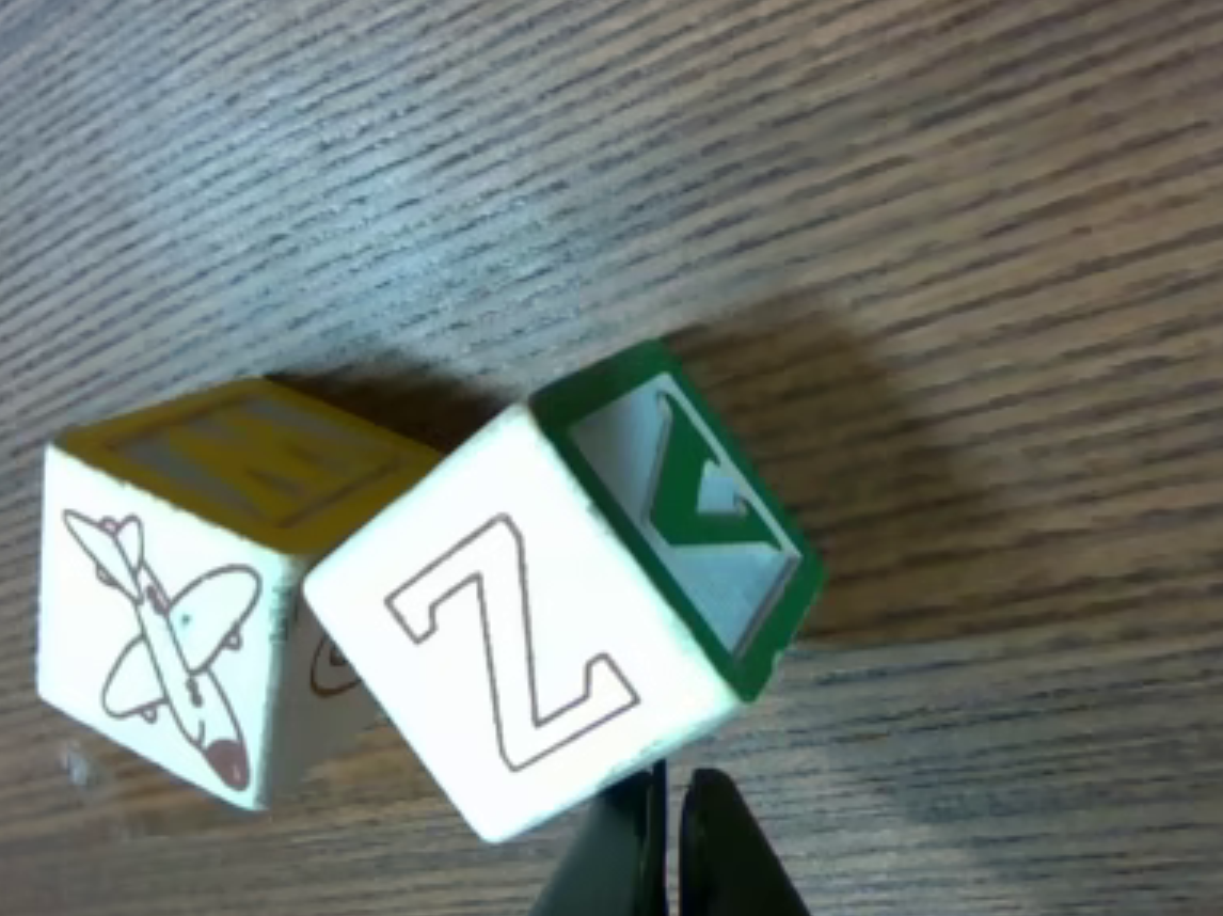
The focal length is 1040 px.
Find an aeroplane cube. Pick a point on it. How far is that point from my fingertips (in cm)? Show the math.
Where the fingertips would meet: pixel (670, 817), depth ≈ 9.5 cm
Aeroplane cube: pixel (209, 488), depth ≈ 9.8 cm
Forward = object depth - fingertip depth = 9.8 - 9.5 = 0.3 cm
Right of the fingertips ≈ -4.4 cm
Down from the fingertips ≈ -3.0 cm
Distance = √(forward² + right² + down²) = √(0.3² + (-4.4)² + (-3.0)²) = 5.3 cm
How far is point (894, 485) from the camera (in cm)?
10.2
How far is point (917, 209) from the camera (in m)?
0.094
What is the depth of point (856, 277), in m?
0.098
